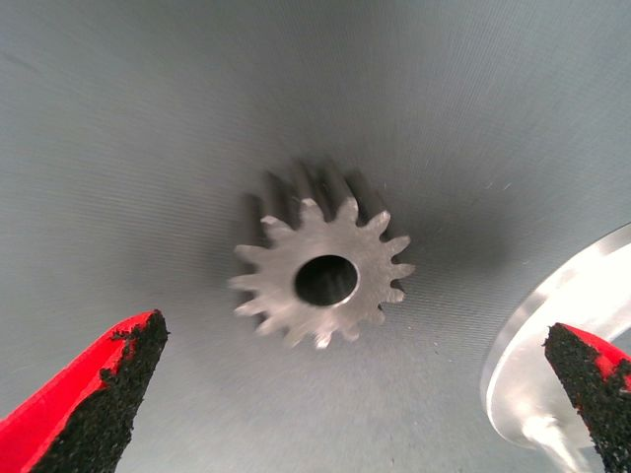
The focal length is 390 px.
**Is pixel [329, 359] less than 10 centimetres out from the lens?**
No

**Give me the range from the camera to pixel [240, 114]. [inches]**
The depth is 3.4 inches.

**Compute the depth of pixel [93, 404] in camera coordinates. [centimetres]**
I'd estimate 6.5 centimetres.

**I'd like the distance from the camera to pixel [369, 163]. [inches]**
3.8 inches.

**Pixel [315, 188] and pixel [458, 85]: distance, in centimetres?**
Around 4.2 centimetres, point to point.

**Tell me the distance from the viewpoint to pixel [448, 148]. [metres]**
Estimated at 0.098 metres.

